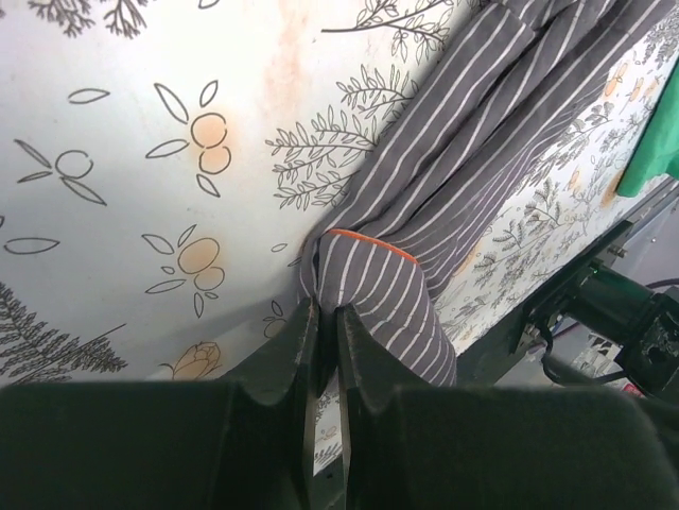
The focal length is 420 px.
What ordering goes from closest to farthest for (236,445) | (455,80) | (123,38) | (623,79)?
(236,445) < (123,38) < (455,80) < (623,79)

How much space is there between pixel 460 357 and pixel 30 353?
0.29 m

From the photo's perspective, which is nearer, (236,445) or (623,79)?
(236,445)

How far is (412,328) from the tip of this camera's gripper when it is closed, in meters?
0.03

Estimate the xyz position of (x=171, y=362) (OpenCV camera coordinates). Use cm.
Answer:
(-5.2, 3.4, 13.6)

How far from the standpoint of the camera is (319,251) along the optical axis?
0.476ft

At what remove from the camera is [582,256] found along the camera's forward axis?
408 mm

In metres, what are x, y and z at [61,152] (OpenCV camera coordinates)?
(-0.057, -0.022, 0.086)

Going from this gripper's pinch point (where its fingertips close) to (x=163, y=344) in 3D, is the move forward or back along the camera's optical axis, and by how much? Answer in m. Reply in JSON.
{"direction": "back", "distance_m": 0.019}

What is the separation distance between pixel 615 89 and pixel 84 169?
0.29 metres

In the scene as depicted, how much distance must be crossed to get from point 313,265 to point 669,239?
676mm

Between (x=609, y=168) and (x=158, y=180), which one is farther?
(x=609, y=168)

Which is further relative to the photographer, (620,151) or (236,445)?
(620,151)

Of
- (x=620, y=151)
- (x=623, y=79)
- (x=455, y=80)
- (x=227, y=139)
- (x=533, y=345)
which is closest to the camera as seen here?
(x=227, y=139)

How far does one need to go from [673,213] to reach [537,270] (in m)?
0.42

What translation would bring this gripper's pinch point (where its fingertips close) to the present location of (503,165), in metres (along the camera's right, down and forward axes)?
(0.068, -0.054, 0.012)

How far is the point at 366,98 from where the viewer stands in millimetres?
131

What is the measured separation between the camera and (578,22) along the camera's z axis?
5.77 inches

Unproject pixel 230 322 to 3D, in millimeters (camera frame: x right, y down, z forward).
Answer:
(-35, 22, 144)

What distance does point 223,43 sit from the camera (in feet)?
0.31

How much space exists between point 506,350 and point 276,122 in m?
0.37

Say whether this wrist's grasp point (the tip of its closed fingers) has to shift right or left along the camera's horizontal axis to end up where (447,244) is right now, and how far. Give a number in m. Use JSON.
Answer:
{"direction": "right", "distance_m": 0.050}

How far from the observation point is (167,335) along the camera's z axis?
12.9 centimetres

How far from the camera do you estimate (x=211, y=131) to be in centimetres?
10.5

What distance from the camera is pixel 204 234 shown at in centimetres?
11.9

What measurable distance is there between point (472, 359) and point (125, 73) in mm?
331

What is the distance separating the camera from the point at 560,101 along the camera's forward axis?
0.16 m
